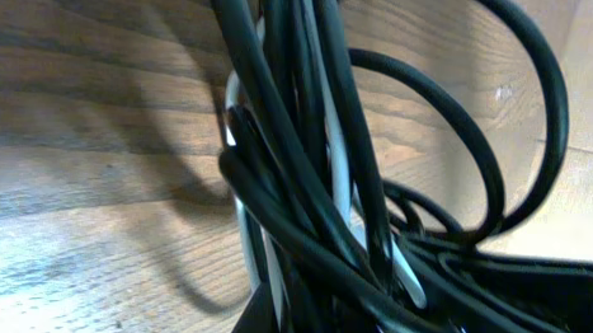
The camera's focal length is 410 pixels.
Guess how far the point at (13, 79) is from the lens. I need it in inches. 3.6 inches
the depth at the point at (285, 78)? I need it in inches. 3.3 inches
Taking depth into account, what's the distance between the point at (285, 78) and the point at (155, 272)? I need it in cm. 8.6 centimetres
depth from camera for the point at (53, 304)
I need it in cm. 11.2 centimetres
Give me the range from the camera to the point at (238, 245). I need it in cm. 16.7 centimetres
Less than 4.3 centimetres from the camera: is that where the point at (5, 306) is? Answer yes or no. no
